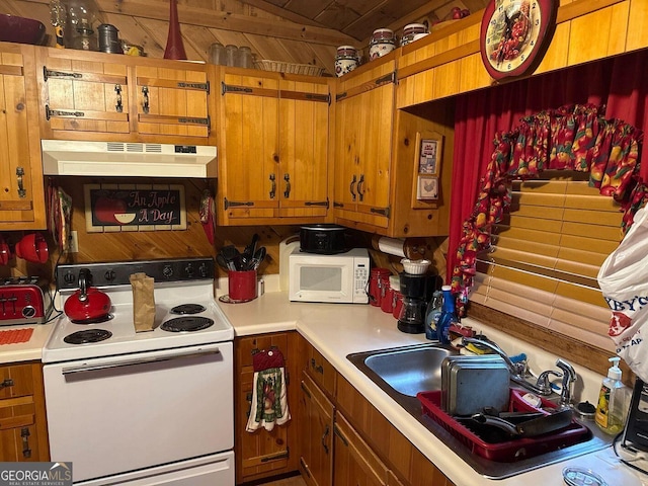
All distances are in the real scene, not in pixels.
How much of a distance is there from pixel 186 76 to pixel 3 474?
192cm

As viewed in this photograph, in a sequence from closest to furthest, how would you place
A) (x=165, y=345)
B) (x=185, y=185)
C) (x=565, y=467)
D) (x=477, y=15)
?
(x=565, y=467) < (x=477, y=15) < (x=165, y=345) < (x=185, y=185)

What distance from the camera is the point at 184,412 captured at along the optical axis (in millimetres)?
2062

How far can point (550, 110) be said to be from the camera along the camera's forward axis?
151 centimetres

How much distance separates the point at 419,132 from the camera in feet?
6.56

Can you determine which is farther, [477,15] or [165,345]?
[165,345]

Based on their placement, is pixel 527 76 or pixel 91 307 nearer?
pixel 527 76

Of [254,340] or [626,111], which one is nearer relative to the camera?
[626,111]

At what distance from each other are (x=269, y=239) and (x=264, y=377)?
89 cm

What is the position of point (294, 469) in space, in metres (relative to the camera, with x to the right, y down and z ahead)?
(-0.16, 1.21, 2.37)

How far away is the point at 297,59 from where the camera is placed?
2709mm

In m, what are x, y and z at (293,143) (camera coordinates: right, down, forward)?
(-0.17, -0.54, 2.40)

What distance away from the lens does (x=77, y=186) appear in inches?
91.6

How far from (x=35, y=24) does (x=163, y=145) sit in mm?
733

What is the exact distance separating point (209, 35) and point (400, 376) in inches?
81.7

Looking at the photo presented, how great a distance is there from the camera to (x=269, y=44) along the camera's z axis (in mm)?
2631

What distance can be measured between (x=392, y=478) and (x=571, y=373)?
2.16ft

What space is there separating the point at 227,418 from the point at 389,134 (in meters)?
1.56

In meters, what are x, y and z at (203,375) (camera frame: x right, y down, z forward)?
(-0.57, 0.62, 2.08)

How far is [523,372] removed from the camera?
5.24 ft

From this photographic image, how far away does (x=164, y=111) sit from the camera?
7.04 feet

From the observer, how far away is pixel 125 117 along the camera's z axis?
208cm

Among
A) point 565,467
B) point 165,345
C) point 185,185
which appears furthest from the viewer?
point 185,185
